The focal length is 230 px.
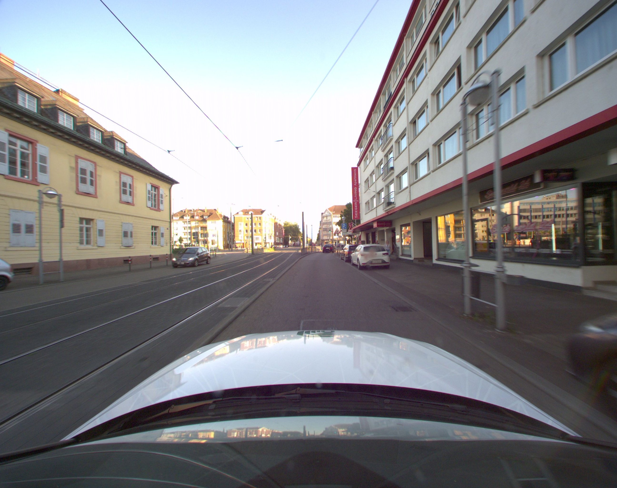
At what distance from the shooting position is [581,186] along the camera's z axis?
5821 mm

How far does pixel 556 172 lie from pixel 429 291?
434 cm

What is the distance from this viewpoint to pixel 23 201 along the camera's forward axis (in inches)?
511

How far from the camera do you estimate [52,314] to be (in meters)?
5.21

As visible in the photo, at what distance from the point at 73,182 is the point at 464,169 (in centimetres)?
2251

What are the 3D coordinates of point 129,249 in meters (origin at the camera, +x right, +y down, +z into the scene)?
(-16.10, 0.56, 20.28)

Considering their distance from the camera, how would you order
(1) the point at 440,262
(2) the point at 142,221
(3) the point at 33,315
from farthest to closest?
(2) the point at 142,221 → (1) the point at 440,262 → (3) the point at 33,315

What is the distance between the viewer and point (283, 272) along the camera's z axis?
39.0 ft

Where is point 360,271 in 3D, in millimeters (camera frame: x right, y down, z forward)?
(2544, 1517, 12423)

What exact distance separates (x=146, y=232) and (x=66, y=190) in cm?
755

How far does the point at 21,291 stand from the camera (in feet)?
30.3

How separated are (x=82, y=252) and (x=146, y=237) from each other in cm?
633

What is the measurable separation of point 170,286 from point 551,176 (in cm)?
1210

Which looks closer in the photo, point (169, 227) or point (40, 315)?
point (40, 315)

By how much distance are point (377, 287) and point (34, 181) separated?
20.1 m

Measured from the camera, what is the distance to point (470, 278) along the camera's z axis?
480 cm

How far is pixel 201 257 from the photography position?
63.0 ft

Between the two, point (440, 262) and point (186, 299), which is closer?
point (186, 299)

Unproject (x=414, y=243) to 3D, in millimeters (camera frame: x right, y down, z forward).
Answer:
(6975, 84, 15795)

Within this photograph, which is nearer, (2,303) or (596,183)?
(596,183)

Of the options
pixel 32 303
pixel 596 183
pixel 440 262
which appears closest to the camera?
pixel 596 183

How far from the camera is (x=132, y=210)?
20.7m

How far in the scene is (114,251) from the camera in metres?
18.7
